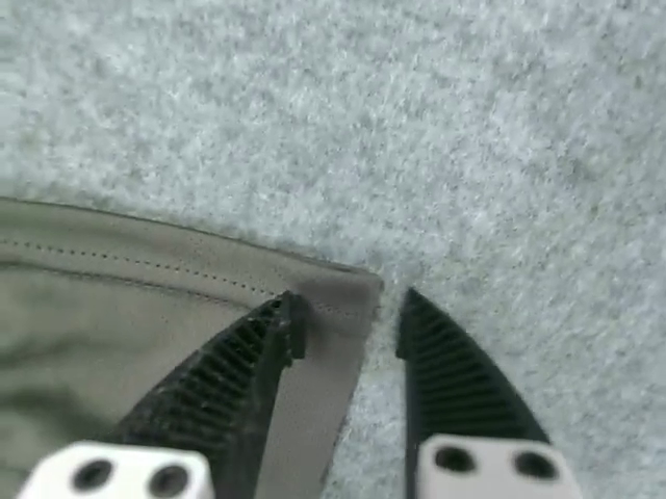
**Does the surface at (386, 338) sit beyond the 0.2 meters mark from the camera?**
No.

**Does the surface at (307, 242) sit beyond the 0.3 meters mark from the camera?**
No.

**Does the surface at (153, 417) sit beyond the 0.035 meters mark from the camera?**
Yes.

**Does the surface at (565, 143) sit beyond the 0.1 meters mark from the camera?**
Yes.

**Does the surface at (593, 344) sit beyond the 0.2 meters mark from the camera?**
No.

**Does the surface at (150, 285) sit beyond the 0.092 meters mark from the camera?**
Yes.

